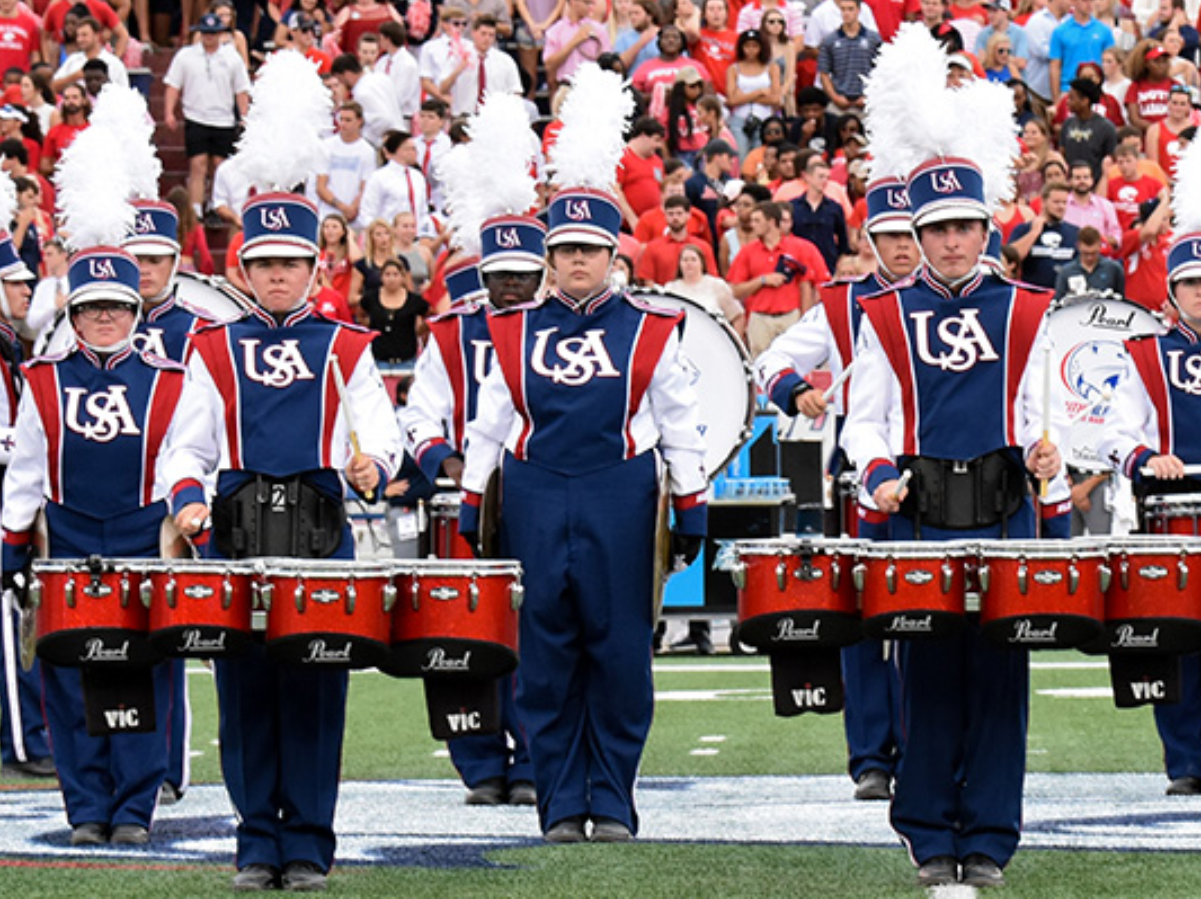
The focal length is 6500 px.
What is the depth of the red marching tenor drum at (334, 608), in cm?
1549.2
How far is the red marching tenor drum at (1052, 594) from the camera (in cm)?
1559.4
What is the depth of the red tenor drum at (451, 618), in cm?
1570.3
